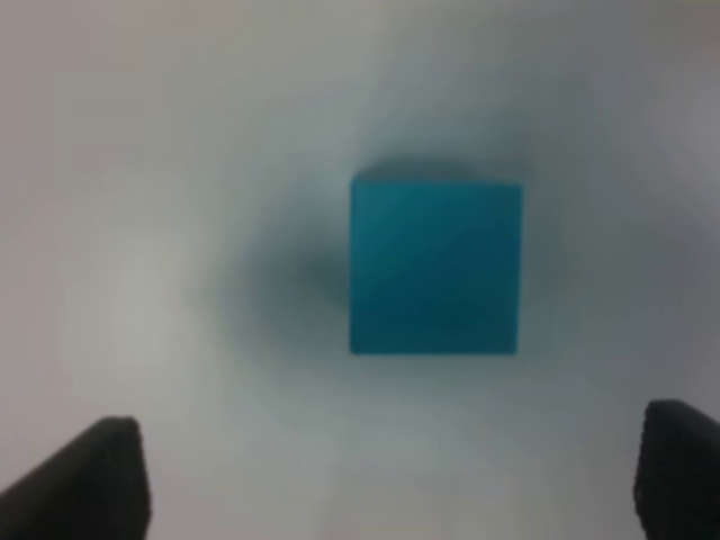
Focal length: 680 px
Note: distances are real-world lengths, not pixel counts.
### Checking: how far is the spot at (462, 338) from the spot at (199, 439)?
3.6 inches

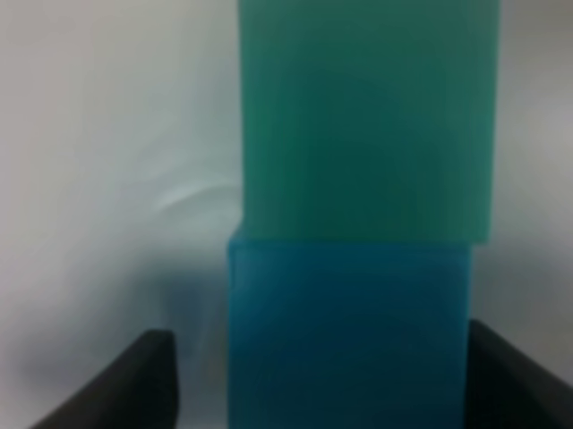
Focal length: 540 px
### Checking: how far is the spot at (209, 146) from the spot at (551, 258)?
3.3 inches

